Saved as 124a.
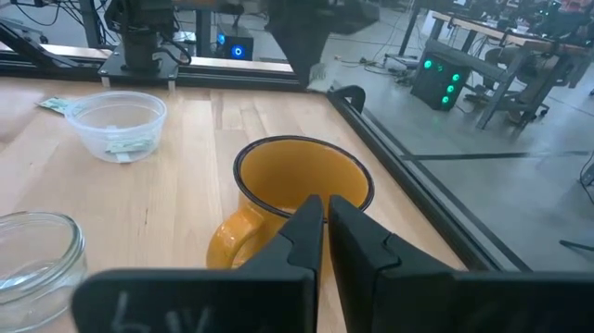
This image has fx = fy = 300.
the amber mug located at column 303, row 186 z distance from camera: 0.293 m
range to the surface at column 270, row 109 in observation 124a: 0.539 m
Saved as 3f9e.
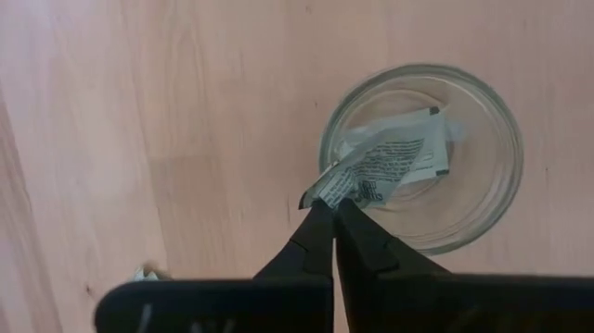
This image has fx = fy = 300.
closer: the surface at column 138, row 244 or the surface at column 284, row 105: The surface at column 284, row 105
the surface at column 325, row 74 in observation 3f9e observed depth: 0.148 m
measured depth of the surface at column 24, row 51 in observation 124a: 0.468 m
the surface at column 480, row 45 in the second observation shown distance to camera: 0.136 m
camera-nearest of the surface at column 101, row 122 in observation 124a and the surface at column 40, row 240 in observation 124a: The surface at column 40, row 240 in observation 124a
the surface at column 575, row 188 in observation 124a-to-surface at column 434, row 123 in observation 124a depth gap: 0.573 m
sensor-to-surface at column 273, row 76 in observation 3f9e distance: 0.153 m
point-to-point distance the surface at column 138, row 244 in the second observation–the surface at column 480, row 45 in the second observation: 0.212 m
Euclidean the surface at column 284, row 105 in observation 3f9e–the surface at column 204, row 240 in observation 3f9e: 0.090 m
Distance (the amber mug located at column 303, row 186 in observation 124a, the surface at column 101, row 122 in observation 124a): 0.274 m
